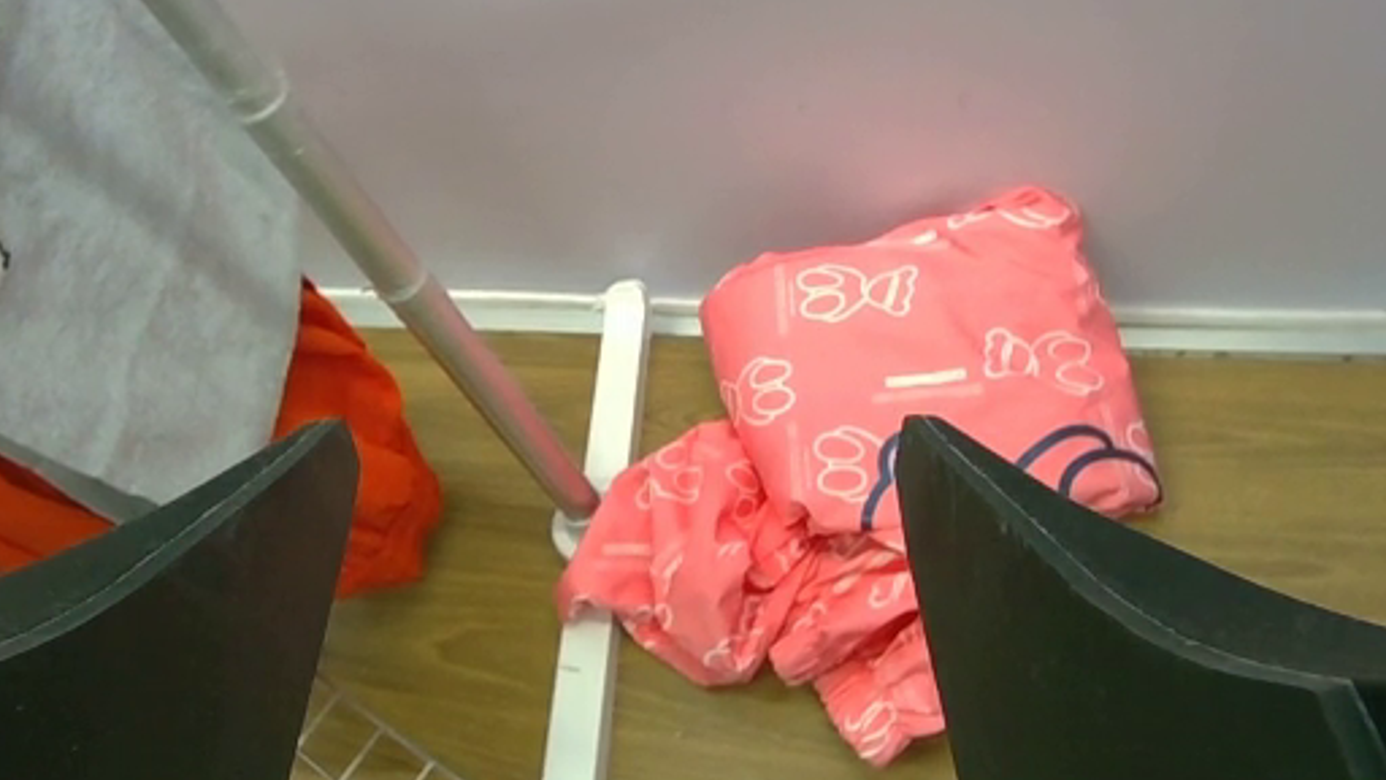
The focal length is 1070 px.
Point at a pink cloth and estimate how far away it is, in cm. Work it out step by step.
Position in the image: (743, 551)
Endpoints: (786, 679), (1040, 189)
Size in pixels = √((1040 − 786)² + (679 − 189)²) = 552 px
Physical size ≈ 30.7 cm
Depth = focal length × physical size / size in pixels = 1070 × 30.7 / 552 = 59.5 cm
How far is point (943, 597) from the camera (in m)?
0.125
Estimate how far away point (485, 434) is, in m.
0.737
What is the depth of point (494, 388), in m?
0.527
